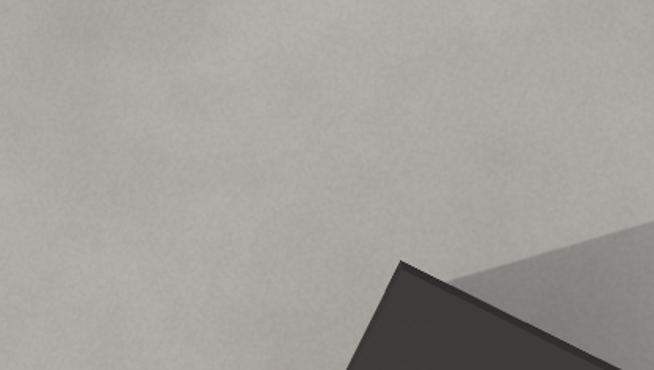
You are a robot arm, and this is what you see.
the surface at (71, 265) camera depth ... 21 centimeters
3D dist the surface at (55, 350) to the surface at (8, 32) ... 6 centimeters
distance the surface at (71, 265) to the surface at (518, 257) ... 8 centimeters
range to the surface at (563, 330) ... 19 centimeters
